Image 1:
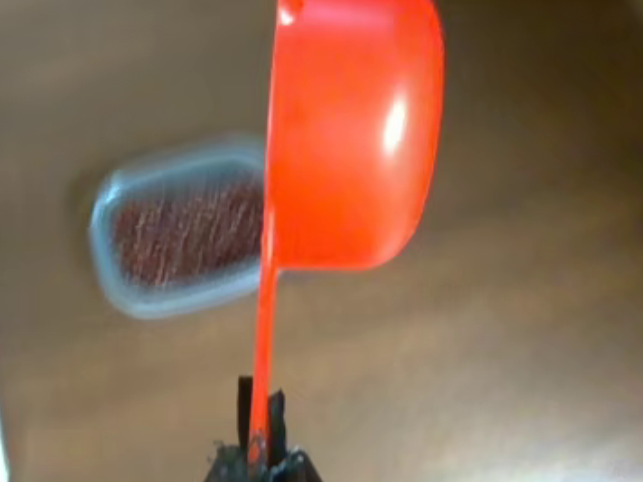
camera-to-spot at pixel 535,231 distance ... 21.8 in
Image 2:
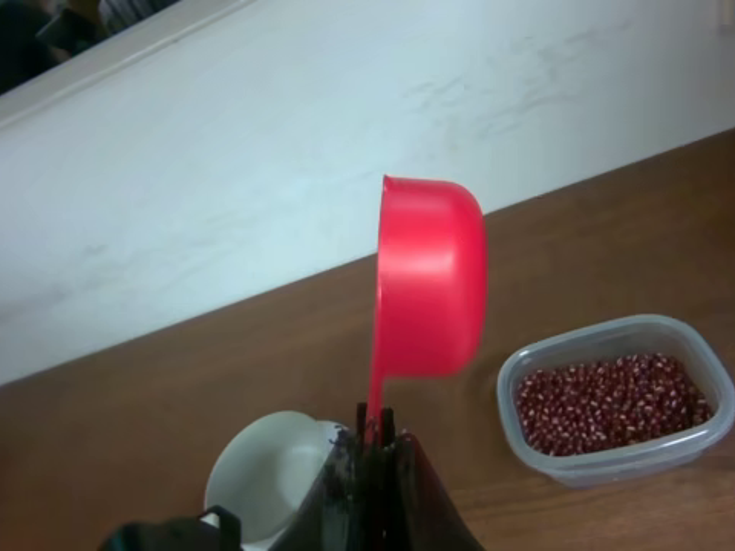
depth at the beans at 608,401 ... 15.3 in
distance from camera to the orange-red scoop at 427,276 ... 3.7 in
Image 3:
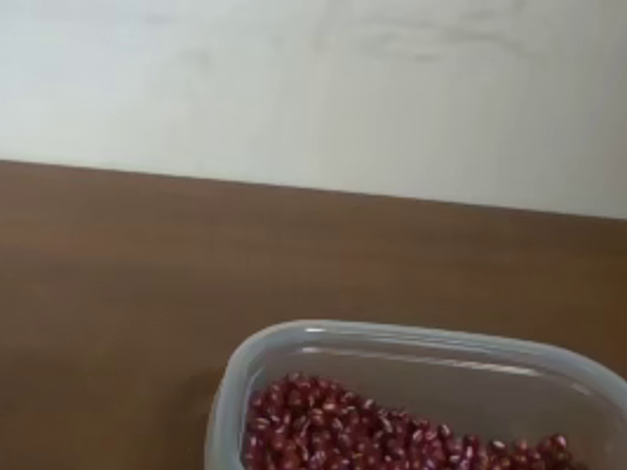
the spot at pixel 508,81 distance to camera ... 23.4 in
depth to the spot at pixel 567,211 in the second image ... 25.3 in
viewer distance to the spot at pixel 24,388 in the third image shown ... 14.6 in
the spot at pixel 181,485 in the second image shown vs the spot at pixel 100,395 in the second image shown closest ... the spot at pixel 181,485 in the second image shown
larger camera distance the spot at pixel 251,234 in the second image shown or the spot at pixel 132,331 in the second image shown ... the spot at pixel 132,331 in the second image shown
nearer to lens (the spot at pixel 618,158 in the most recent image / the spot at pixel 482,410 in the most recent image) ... the spot at pixel 482,410 in the most recent image
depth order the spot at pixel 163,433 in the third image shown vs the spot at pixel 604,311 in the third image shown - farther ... the spot at pixel 604,311 in the third image shown
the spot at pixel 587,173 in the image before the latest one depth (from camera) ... 26.3 in
